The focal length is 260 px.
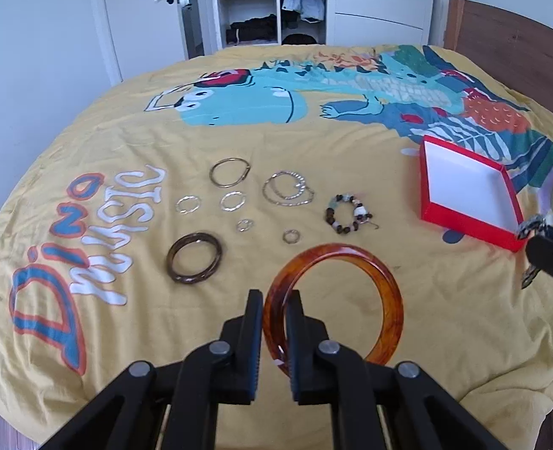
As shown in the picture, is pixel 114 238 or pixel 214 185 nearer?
pixel 114 238

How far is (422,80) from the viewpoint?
78.1 cm

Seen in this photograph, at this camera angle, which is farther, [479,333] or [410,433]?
[479,333]

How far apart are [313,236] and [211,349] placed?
0.272m

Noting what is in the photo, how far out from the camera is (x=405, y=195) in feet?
1.254

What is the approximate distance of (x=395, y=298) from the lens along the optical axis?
122 mm

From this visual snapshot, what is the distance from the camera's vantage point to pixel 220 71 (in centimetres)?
82.1

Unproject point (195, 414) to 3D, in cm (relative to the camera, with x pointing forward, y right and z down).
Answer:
(4.8, -1.9, 4.5)

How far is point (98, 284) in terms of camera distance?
0.275 meters

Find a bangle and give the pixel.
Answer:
(332, 307)

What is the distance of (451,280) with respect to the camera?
0.278 m

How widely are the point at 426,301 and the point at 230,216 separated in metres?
0.282

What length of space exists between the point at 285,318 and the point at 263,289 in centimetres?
17.8

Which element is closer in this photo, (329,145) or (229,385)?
(229,385)

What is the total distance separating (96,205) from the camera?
38.2 cm

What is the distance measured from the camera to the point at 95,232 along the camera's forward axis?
0.337 metres

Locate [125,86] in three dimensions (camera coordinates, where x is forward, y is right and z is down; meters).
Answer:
(0.910, -0.675, -0.628)

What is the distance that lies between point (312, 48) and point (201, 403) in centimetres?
133.9
